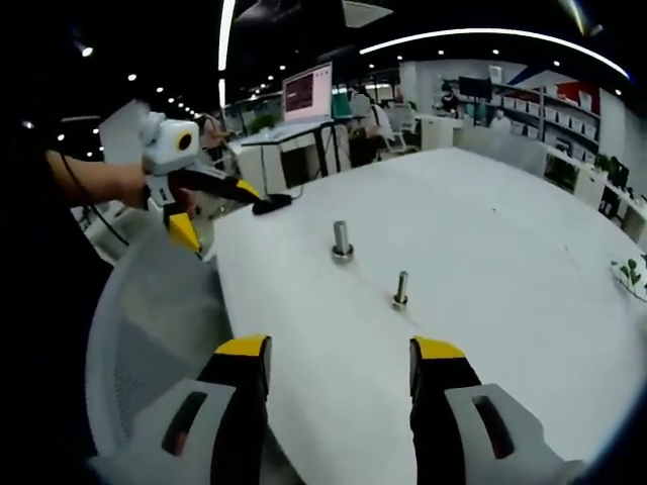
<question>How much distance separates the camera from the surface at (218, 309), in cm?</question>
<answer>30.9 centimeters.</answer>
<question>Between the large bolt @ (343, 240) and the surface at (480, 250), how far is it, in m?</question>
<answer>0.248 meters.</answer>
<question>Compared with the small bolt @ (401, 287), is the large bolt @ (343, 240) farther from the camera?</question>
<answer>Yes.</answer>
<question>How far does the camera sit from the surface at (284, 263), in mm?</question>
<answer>365 millimeters.</answer>
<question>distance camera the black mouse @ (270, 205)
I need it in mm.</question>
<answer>538 millimeters.</answer>
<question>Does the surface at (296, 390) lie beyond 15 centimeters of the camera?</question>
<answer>Yes.</answer>
